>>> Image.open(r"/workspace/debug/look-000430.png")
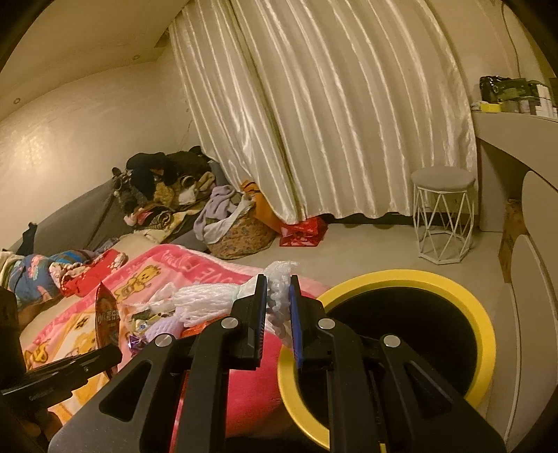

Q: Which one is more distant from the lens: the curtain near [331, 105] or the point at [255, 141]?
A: From the camera's viewpoint, the farther of the curtain near [331, 105] and the point at [255, 141] is the point at [255, 141].
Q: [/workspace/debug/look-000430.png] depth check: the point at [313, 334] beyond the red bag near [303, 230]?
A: no
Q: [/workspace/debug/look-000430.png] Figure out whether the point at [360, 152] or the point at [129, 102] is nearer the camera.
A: Of the point at [129, 102] and the point at [360, 152], the camera is closer to the point at [360, 152].
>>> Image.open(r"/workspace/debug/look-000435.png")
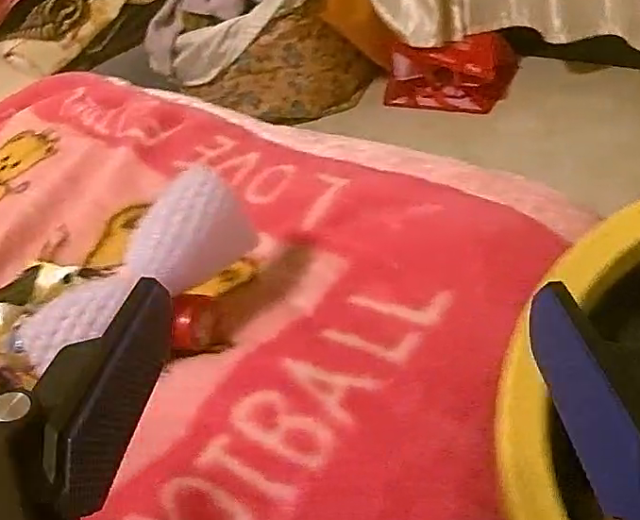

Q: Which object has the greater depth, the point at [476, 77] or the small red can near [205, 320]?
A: Measured from the camera, the farther of the point at [476, 77] and the small red can near [205, 320] is the point at [476, 77].
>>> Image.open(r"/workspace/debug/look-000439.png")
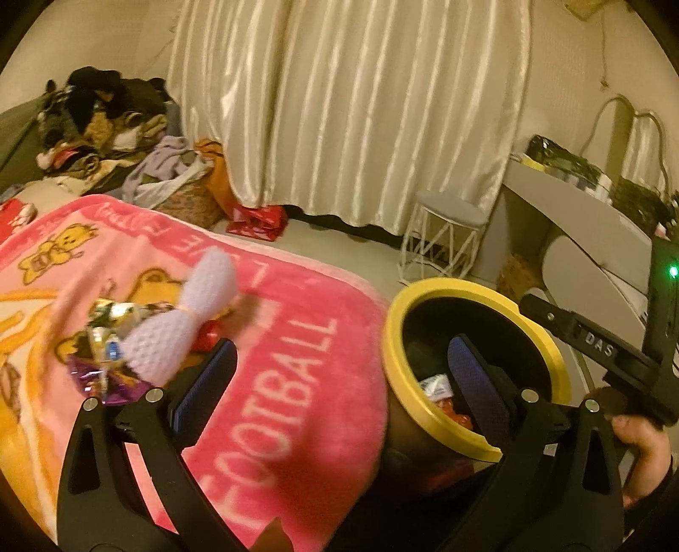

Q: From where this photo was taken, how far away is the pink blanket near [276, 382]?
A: Looking through the camera, the pink blanket near [276, 382] is about 21 centimetres away.
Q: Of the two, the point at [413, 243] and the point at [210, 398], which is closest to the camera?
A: Of the two, the point at [413, 243] and the point at [210, 398], the one nearest the camera is the point at [210, 398].
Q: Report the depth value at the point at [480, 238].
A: The point at [480, 238] is at a depth of 130 centimetres.
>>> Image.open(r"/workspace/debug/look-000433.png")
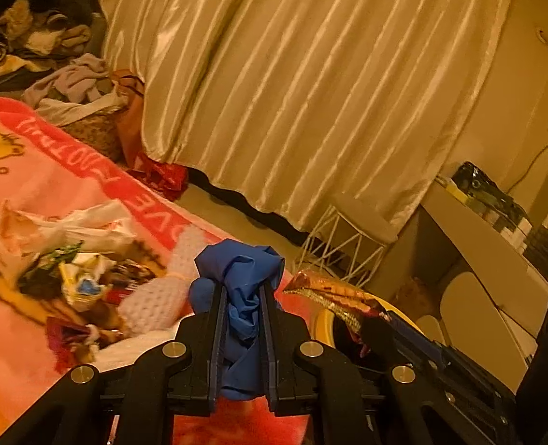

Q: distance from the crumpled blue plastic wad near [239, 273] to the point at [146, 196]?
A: The actual distance between the crumpled blue plastic wad near [239, 273] and the point at [146, 196] is close to 37 centimetres.
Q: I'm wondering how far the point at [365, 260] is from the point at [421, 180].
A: In the real scene, the point at [421, 180] and the point at [365, 260] are separated by 50 centimetres, point to point.
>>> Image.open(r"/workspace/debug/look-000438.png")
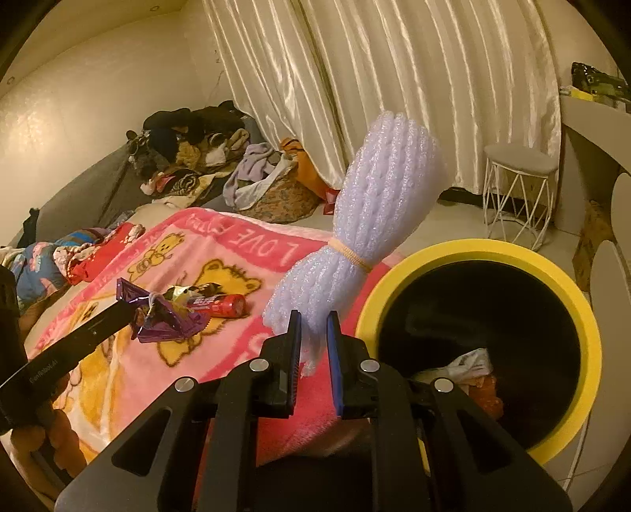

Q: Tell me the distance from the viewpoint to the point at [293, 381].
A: The camera depth at the point at [293, 381] is 7 centimetres.
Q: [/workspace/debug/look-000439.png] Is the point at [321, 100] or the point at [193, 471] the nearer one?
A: Of the two, the point at [321, 100] and the point at [193, 471], the one nearest the camera is the point at [193, 471].
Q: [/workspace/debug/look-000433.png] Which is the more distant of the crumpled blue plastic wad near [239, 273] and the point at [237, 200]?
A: Of the crumpled blue plastic wad near [239, 273] and the point at [237, 200], the one farther from the camera is the point at [237, 200].
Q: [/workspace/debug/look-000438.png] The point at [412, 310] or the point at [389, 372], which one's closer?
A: Out of the point at [389, 372] and the point at [412, 310], closest to the camera is the point at [389, 372].
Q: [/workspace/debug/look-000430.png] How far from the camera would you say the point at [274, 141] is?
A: The point at [274, 141] has a depth from the camera of 140 centimetres.
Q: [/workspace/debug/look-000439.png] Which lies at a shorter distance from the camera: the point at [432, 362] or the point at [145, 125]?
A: In the depth comparison of the point at [432, 362] and the point at [145, 125], the closer one is the point at [432, 362].
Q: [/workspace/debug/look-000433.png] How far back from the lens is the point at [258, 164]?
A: The camera is separated from the point at [258, 164] by 149 centimetres.
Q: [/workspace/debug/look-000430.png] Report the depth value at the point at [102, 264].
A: The camera's distance to the point at [102, 264] comes out to 95 centimetres.
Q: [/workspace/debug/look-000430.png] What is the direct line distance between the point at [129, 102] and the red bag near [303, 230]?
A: Between the point at [129, 102] and the red bag near [303, 230], the distance is 261 centimetres.
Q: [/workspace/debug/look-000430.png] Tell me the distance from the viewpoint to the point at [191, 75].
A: The point at [191, 75] is at a depth of 155 centimetres.
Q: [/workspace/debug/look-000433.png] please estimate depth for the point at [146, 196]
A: The camera's distance to the point at [146, 196] comes out to 43 centimetres.
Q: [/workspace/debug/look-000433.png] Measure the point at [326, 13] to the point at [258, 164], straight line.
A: The point at [326, 13] and the point at [258, 164] sit about 85 centimetres from each other.
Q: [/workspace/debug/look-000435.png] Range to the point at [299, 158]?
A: Along the camera's viewing axis, the point at [299, 158] is 43 centimetres out.
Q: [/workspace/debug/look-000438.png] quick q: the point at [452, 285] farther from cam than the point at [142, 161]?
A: no
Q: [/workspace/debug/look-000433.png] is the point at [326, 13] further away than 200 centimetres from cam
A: no
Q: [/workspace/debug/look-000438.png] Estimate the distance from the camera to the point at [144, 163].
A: The point at [144, 163] is at a depth of 134 centimetres.
